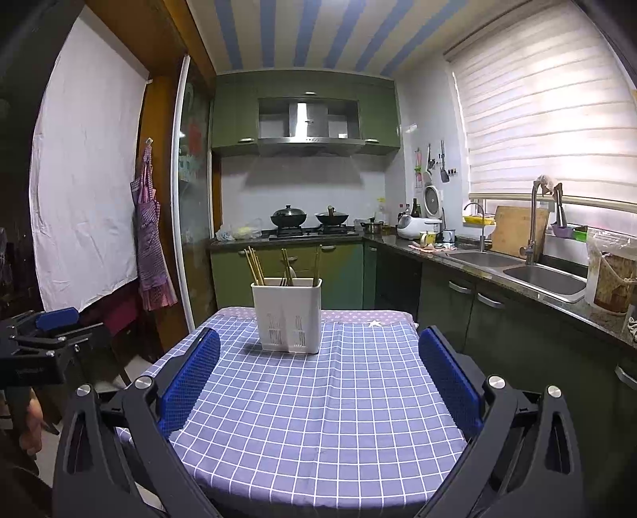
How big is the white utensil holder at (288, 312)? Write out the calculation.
Actual size ≈ 13.8 cm
Opposite edges: (256, 315), (320, 316)
Apparent size = sqrt((320 - 256)^2 + (316 - 315)^2) = 64 px
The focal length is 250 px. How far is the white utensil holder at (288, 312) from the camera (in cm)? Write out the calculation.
Depth = focal length * actual size / apparent size = 250 * 13.8 / 64 = 53.9 cm
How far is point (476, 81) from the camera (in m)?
1.079
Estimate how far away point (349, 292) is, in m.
2.118
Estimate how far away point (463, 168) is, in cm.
142.6
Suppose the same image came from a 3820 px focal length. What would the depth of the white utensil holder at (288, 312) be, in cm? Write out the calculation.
Depth = focal length * actual size / apparent size = 3820 * 13.8 / 64 = 823.7 cm
